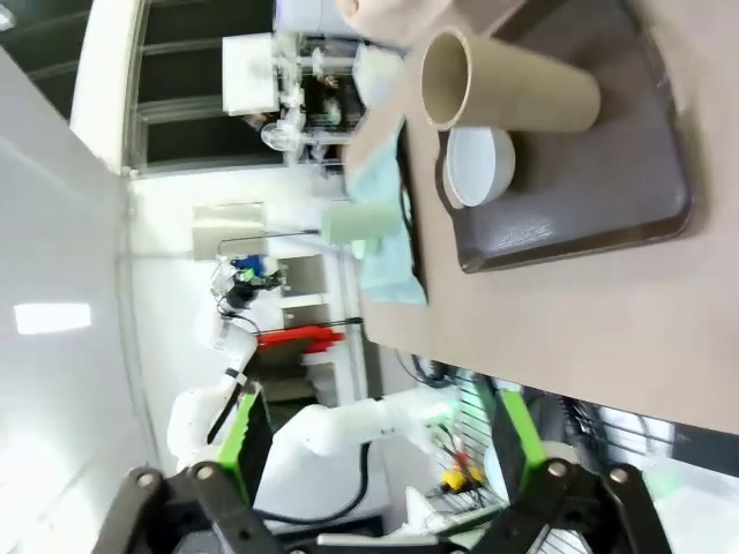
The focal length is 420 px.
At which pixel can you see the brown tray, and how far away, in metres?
(589, 196), 0.373 metres

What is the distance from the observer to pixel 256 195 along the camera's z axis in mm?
4354

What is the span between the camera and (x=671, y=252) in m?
0.290

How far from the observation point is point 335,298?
14.726 ft

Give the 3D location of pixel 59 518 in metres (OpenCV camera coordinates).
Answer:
(-2.025, 1.492, 1.828)

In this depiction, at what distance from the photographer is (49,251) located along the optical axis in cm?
238.6

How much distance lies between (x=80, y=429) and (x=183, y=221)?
2.442 metres

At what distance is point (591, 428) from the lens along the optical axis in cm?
56.4

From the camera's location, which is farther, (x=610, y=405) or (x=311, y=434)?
(x=311, y=434)

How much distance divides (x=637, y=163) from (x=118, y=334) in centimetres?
425.6

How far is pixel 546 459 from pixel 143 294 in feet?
15.083

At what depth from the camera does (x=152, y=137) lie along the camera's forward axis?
4091 mm

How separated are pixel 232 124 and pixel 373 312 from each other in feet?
13.269

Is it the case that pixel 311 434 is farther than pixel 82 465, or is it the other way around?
pixel 82 465

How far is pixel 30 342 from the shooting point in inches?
79.76

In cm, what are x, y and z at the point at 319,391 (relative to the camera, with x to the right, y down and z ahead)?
(-58.7, 111.4, 431.9)

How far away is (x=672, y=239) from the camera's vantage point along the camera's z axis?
288 mm

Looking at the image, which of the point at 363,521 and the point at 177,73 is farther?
the point at 363,521
